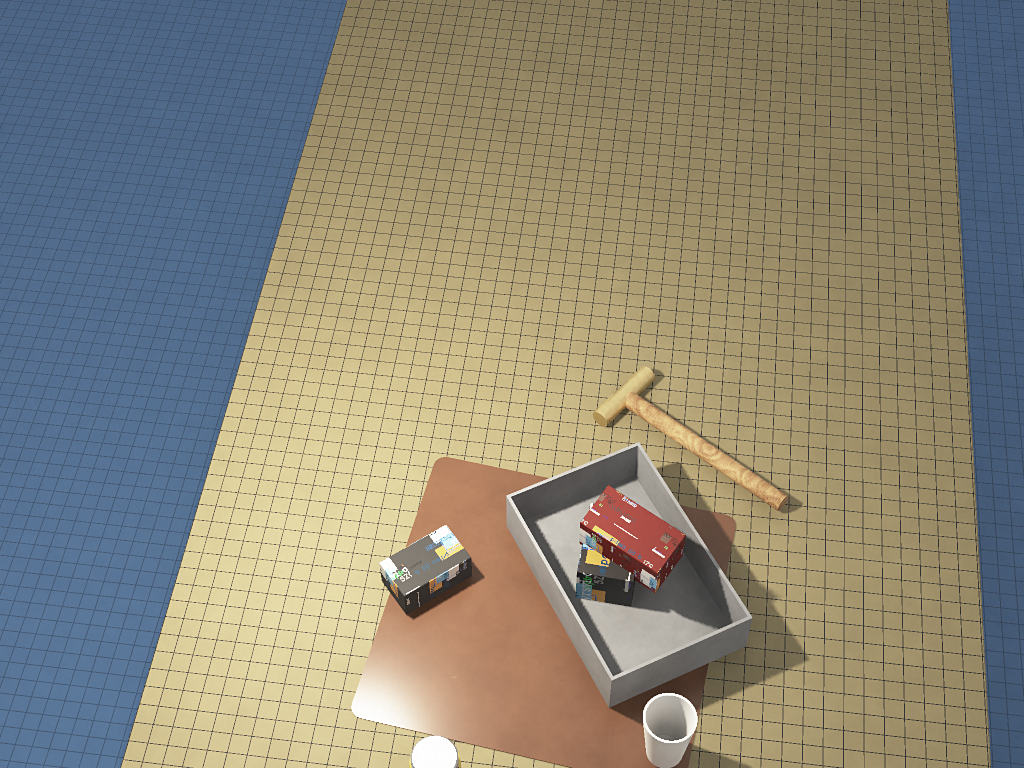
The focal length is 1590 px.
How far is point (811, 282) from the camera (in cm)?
244.0
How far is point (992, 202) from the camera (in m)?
3.476
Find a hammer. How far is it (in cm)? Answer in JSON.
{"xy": [683, 436], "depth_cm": 223.7}
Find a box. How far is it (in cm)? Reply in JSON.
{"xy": [426, 569], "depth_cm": 207.8}
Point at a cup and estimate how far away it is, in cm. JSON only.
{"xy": [668, 726], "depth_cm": 196.8}
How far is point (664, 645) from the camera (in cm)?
206.0
